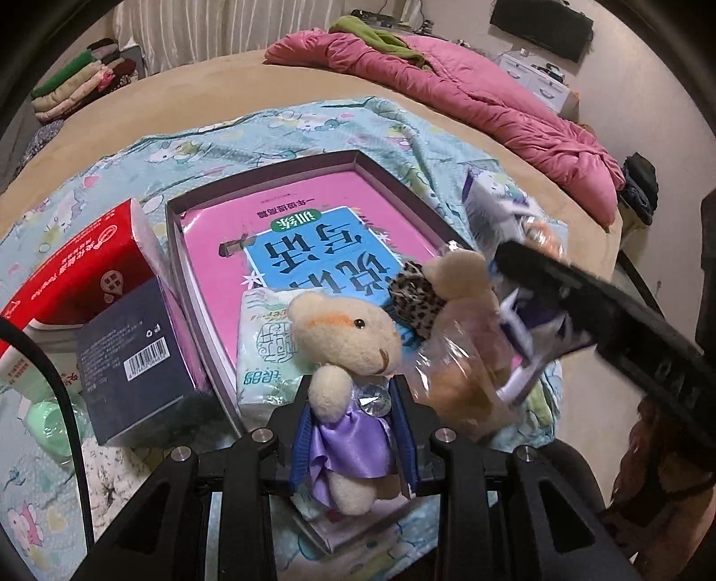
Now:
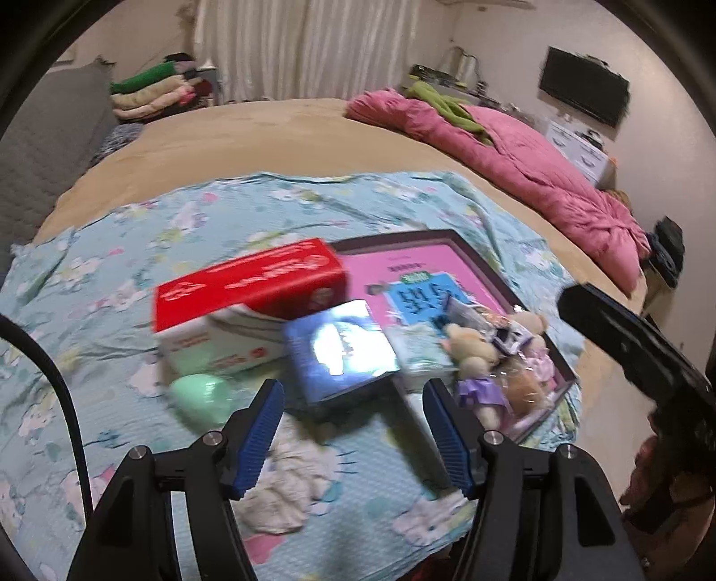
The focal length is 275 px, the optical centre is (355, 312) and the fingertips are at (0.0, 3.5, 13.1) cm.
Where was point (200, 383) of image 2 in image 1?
[41, 413]
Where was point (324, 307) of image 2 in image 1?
[118, 296]
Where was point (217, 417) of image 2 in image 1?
[62, 451]
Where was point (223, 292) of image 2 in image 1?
[29, 305]
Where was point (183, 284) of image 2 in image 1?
[11, 304]
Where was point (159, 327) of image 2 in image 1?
out of view
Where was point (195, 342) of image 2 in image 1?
[21, 369]
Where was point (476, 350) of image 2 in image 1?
[336, 350]
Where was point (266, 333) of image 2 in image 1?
[72, 344]
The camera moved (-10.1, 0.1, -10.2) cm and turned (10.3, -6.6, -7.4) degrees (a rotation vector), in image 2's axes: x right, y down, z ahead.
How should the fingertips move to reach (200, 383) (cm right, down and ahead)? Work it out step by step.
Match in image 1: (41, 413)
Lens distortion: too large to triangulate
Estimated depth: about 19.6 cm
Right of the camera: about -12.8 cm
Down from the camera: about 5.9 cm
Offset = (right, down, depth) - fingertips = (-12.8, 5.9, 19.6) - (0.0, 3.5, 13.1) = (-12.8, 2.4, 6.5) cm
Between the fingers? no
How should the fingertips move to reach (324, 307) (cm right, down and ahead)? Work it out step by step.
Match in image 1: (118, 296)
Lens distortion: too large to triangulate
Estimated depth: about 24.4 cm
Right of the camera = (x - centre x) * depth / focal length = (324 - 355) * 24.4 / 275 = -2.8 cm
Down from the camera = (y - centre y) * depth / focal length = (307 - 312) * 24.4 / 275 = -0.4 cm
Offset = (right, down, depth) - fingertips = (-2.8, -0.4, 24.4) - (0.0, 3.5, 13.1) = (-2.8, -3.9, 11.3) cm
Between the fingers? no
